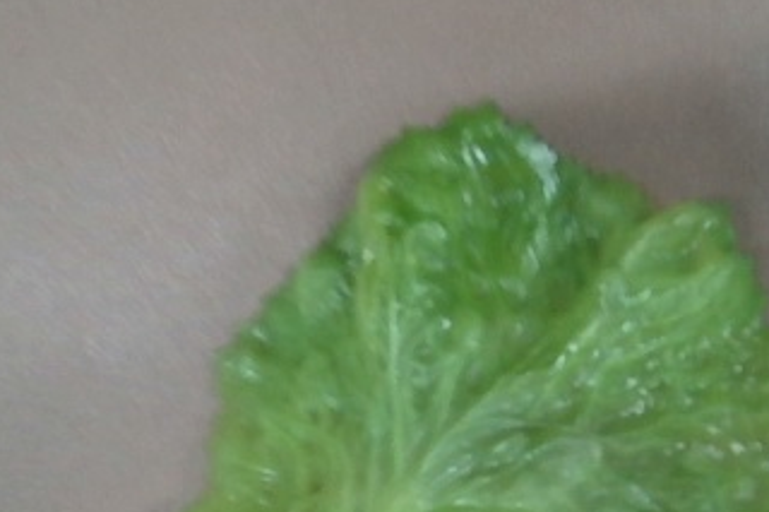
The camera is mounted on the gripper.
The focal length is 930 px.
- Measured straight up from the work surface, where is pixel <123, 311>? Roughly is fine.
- 0 inches
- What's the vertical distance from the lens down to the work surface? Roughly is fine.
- 8 inches
